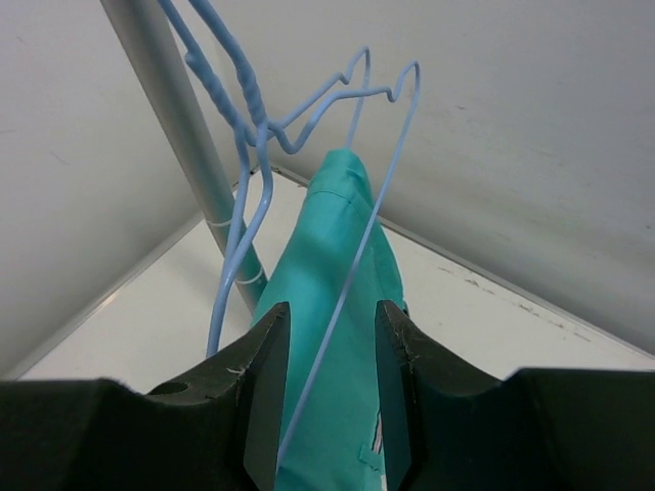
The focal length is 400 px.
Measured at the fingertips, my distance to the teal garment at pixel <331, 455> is 17 cm.
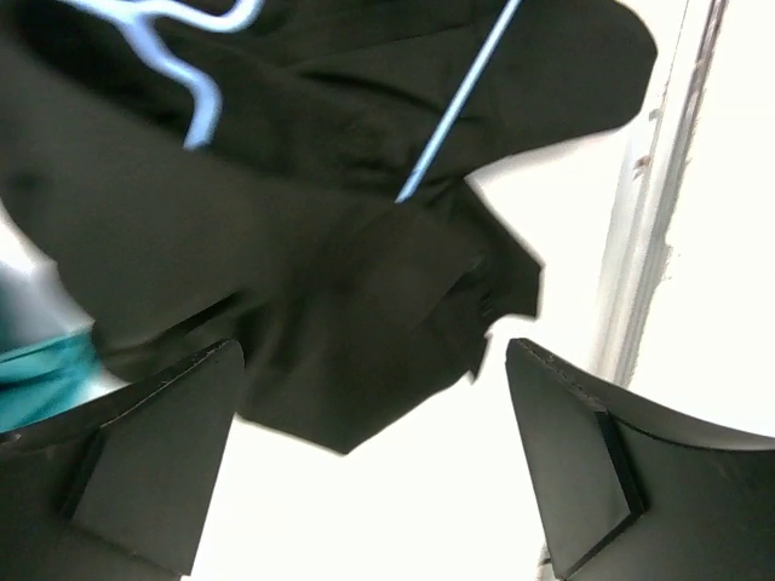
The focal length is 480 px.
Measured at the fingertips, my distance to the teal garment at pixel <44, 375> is 27 cm.
